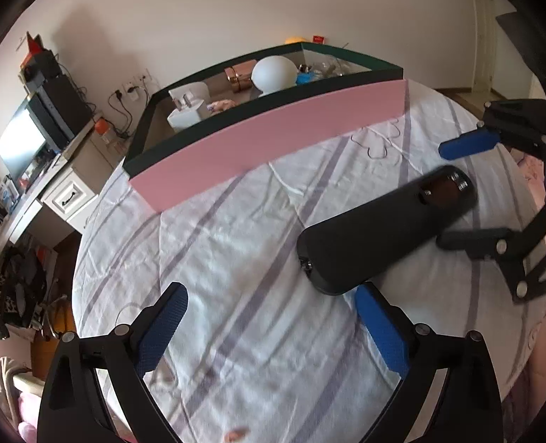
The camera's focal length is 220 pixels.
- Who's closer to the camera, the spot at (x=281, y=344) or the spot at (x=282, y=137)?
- The spot at (x=281, y=344).
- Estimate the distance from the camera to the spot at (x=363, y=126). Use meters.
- Roughly 0.19 metres.
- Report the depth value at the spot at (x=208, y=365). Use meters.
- Roughly 0.10 metres.
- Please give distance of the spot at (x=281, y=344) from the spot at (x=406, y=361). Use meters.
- Roughly 0.06 metres.
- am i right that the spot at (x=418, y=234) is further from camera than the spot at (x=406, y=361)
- Yes.
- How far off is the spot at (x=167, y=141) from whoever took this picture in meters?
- Roughly 0.14 metres.
